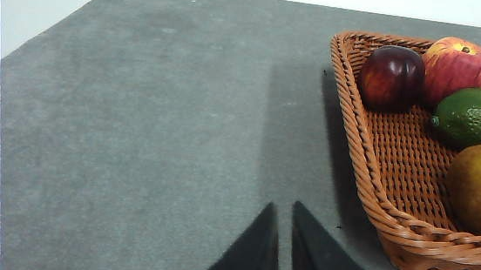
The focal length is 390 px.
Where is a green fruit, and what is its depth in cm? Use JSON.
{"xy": [479, 116], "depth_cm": 32.8}
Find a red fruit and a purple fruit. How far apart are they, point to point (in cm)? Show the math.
Red fruit: at (459, 68), depth ≈ 36.6 cm
Purple fruit: at (392, 77), depth ≈ 36.6 cm
Difference in the image plane ≈ 6.2 cm
Depth difference = 36.6 - 36.6 = 0.0 cm
Total distance = √(difference in the image plane² + depth difference²) = √(6.2² + 0.0²) = 6.2 cm
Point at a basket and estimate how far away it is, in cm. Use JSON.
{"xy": [366, 162], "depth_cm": 24.1}
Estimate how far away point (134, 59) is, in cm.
43.6
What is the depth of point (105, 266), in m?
0.22
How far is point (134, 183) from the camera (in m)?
0.28
